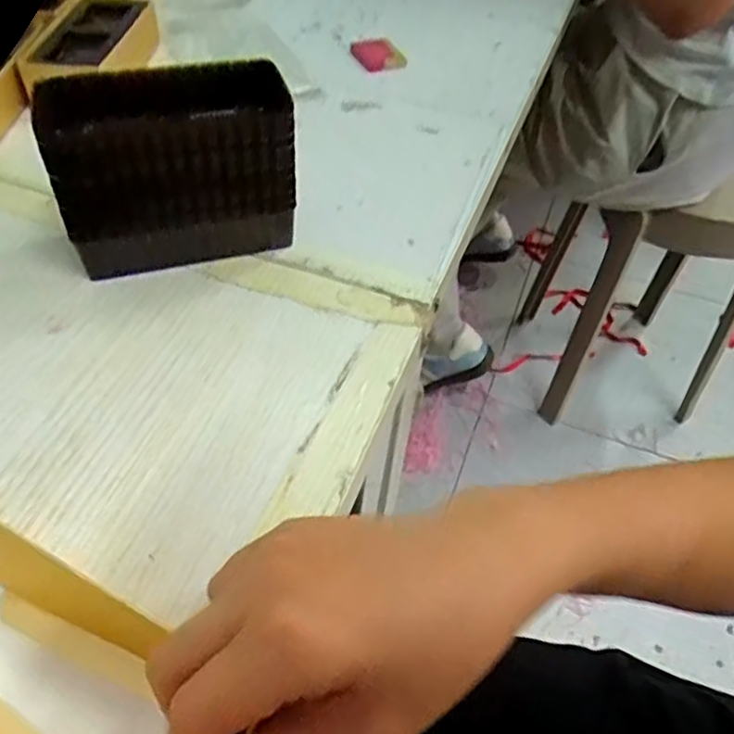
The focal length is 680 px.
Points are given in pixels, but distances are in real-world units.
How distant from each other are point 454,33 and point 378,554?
0.486 metres

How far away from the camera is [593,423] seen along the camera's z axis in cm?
123.1

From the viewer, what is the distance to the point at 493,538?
0.213 m

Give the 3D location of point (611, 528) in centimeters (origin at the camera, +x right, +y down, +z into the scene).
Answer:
(9.0, 6.0, 25.0)

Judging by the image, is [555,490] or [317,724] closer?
[317,724]

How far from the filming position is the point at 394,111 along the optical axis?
47.7cm

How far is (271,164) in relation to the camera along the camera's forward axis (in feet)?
1.091

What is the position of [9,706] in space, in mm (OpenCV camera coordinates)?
(-117, 111, 222)

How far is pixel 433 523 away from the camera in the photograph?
0.215m

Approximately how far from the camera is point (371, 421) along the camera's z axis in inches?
11.93

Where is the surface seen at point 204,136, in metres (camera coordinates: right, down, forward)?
(-0.075, -0.106, 0.313)

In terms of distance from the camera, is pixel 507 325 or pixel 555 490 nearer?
pixel 555 490

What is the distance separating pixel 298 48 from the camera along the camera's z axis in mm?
546

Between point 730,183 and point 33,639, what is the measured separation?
3.133 ft

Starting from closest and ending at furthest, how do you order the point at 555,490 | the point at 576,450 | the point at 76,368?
1. the point at 555,490
2. the point at 76,368
3. the point at 576,450

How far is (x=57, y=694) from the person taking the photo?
22.6 cm

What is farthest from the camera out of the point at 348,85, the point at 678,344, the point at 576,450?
the point at 678,344

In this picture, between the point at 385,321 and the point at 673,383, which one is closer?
the point at 385,321

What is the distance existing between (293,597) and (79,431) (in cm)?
15.1

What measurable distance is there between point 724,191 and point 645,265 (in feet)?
1.357

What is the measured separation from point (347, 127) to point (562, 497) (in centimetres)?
31.1

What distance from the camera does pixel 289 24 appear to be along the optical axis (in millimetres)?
577

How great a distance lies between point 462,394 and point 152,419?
971mm
